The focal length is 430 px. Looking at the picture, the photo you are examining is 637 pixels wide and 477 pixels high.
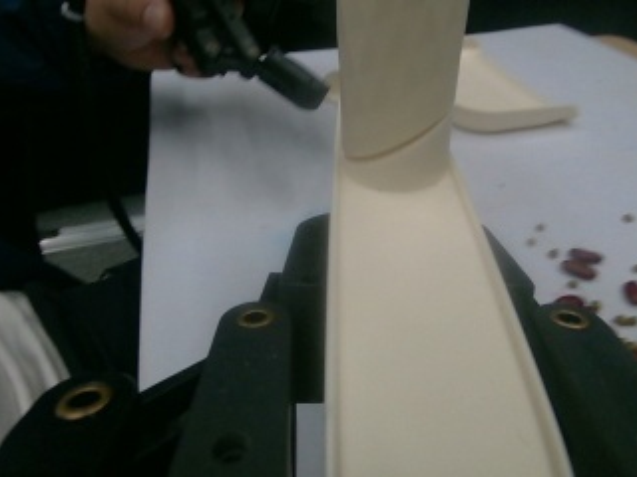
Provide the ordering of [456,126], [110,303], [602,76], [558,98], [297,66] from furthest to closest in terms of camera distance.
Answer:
[602,76], [558,98], [456,126], [110,303], [297,66]

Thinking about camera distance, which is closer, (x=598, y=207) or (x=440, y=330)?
(x=440, y=330)

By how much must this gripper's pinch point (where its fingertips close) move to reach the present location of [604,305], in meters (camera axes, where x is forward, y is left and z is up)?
(0.086, -0.120, -0.026)

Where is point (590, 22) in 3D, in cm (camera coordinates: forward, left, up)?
(110.8, -73.8, 58.7)

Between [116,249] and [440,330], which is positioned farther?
[116,249]

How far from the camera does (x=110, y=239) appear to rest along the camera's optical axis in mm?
1145

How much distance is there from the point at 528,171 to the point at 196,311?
0.748ft

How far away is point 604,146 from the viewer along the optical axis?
1.003 feet

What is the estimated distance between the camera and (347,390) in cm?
6.6

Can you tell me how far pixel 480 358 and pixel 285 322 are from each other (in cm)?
3.2

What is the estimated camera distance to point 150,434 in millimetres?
67

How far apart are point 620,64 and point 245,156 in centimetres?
39.8

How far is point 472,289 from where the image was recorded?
0.077 m

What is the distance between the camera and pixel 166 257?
0.241m

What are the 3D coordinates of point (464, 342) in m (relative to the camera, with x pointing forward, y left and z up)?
(0.069, -0.024, -0.017)

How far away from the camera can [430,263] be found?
3.25 inches

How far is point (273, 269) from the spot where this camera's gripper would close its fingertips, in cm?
12.4

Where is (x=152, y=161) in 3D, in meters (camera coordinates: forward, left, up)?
(0.316, 0.117, 0.054)

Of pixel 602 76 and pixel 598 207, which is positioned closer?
pixel 598 207

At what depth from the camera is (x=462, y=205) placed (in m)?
0.093

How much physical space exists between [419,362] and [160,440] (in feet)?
0.134

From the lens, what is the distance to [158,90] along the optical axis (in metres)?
0.408

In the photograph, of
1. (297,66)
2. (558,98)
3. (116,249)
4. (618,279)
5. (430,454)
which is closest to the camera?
(430,454)

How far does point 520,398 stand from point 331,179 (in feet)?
0.774

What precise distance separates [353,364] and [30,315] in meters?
0.270

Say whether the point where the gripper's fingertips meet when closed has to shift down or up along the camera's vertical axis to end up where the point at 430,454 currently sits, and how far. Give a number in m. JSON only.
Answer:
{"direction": "down", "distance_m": 0.023}

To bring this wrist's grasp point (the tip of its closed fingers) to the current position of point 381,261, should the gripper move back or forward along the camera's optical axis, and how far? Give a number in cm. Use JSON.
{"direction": "back", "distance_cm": 2.7}
